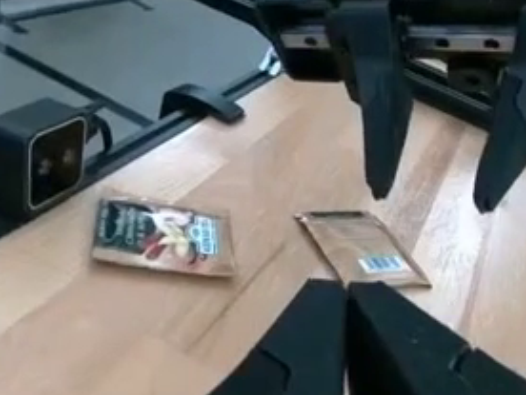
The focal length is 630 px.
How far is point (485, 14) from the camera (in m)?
0.246
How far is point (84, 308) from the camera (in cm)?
28.7
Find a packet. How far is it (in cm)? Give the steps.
Position in the image: (155, 235)
Endpoints: (95, 226), (231, 246)
Size in the image = √((231 - 95)² + (246 - 226)²) = 137 px
Physical size ≈ 7.5 cm
Depth = focal length · physical size / size in the image = 630 · 7.5 / 137 = 34.5 cm
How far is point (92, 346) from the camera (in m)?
0.270
